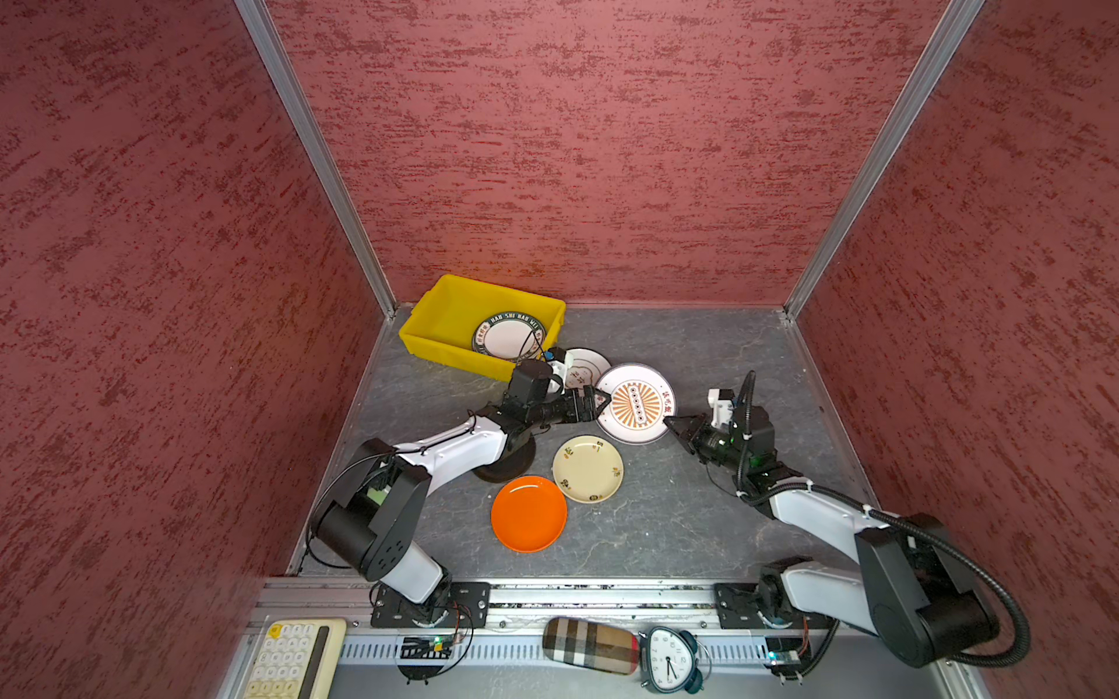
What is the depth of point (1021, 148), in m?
0.648
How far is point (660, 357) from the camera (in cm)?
113.6
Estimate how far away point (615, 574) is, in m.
0.794
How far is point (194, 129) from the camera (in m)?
0.631
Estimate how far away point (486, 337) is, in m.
1.129
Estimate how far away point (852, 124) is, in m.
0.892
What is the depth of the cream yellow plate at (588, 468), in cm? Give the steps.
Real span ≈ 15.5 cm
Endpoints: (552, 468), (624, 468)
Span in pixels = 624 − 552 = 72 px
Focal length ≈ 420 px
Depth = focal length × real span / span in pixels = 420 × 15.5 / 72 = 90.4 cm
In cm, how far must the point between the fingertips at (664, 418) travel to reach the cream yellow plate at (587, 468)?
20.0
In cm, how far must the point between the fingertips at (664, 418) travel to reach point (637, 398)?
7.1
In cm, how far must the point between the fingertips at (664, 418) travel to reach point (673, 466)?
12.9
